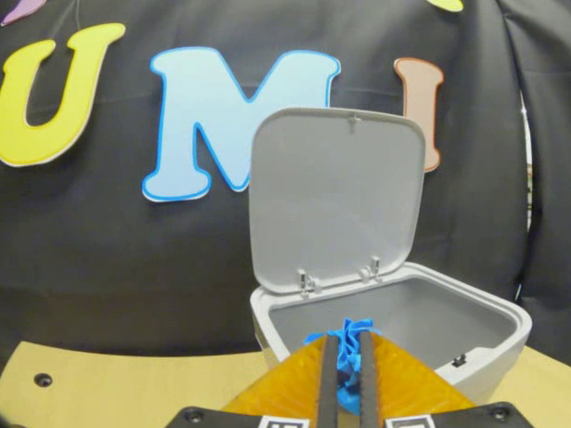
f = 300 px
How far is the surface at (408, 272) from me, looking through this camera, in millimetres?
321 millimetres or so.
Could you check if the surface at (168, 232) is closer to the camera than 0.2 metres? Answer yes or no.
No
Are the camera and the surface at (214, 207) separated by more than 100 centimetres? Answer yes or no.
No
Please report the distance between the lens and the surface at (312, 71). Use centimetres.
Estimated at 53.6 centimetres.
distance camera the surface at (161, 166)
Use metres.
The camera is 0.492 metres from the surface at (161, 166).
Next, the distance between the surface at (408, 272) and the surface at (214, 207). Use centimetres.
Best guess: 36.0 centimetres.
